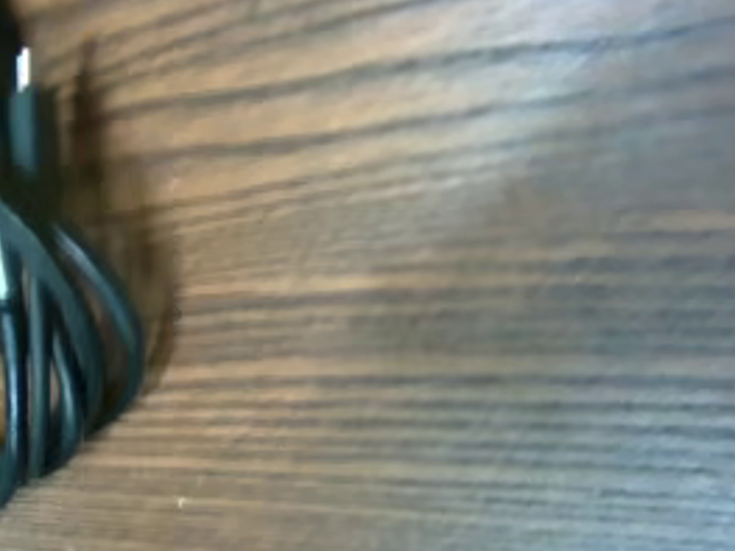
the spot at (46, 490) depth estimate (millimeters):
213
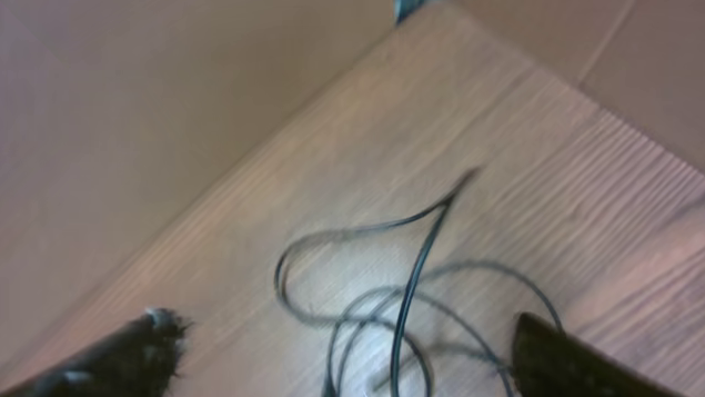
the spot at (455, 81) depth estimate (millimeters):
440
